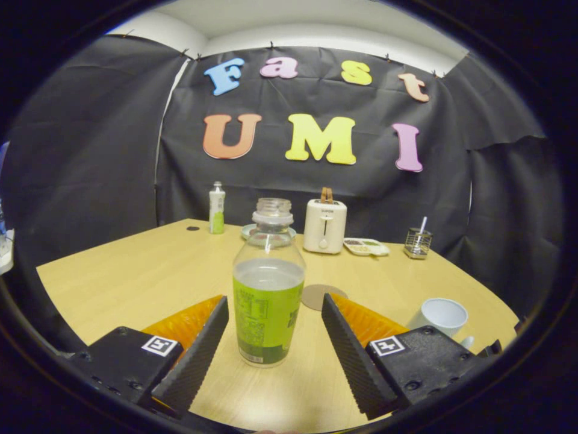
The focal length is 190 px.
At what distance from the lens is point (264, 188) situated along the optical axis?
853 millimetres

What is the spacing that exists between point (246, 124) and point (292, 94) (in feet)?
0.979

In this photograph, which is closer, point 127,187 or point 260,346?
point 260,346

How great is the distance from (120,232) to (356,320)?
40.85 inches

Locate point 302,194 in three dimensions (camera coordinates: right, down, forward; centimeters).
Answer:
(6.0, -11.3, 84.5)

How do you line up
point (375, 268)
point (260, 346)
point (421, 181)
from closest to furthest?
point (260, 346), point (375, 268), point (421, 181)

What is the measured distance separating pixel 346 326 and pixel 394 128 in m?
1.032

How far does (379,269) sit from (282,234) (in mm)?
421

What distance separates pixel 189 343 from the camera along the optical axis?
69mm

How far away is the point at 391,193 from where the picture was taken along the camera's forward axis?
2.668 ft

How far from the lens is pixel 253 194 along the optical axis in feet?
2.818

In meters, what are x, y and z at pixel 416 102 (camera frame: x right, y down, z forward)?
(0.753, -0.760, 0.726)

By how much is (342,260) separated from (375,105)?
0.893 m

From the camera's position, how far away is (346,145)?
807 mm

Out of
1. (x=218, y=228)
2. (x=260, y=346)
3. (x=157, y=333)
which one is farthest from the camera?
(x=218, y=228)

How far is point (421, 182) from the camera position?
2.594 feet

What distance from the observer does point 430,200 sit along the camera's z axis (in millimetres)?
794

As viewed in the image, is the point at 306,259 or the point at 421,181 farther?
the point at 421,181

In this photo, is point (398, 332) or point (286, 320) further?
point (286, 320)

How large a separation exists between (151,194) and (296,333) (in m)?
1.028

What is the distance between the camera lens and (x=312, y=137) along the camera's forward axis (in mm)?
815

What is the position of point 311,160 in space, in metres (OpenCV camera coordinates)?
(0.102, -0.287, 0.827)

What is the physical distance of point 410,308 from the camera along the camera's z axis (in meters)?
0.254
